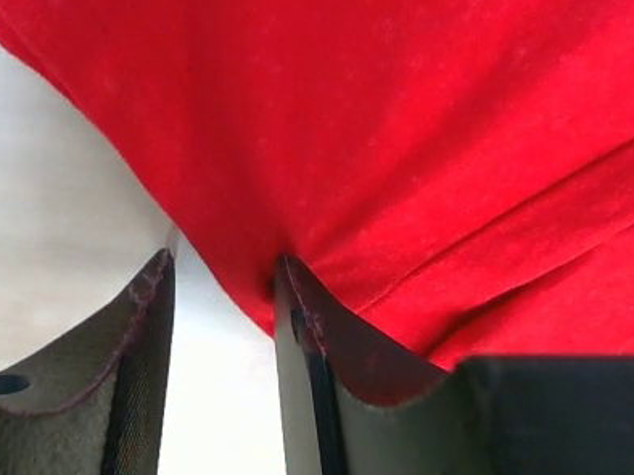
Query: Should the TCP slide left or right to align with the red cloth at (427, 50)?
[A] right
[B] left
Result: [A] right
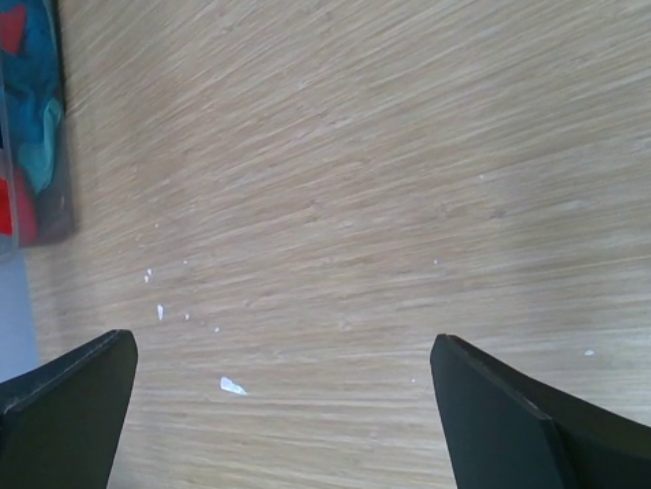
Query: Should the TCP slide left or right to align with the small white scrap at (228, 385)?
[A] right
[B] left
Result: [B] left
